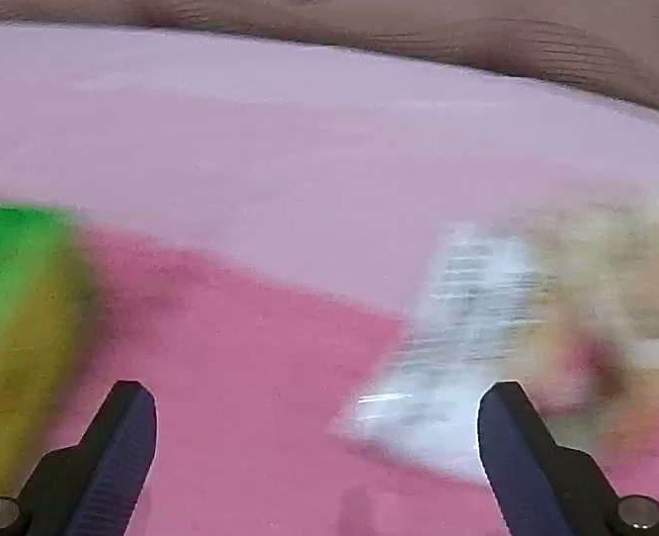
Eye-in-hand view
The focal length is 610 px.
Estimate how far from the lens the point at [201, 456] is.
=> approximately 207 millimetres
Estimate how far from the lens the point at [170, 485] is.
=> approximately 199 millimetres
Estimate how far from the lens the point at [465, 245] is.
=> approximately 274 millimetres
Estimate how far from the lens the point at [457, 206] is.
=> approximately 295 millimetres
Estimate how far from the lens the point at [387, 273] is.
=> approximately 267 millimetres
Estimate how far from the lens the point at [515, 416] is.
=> approximately 99 millimetres
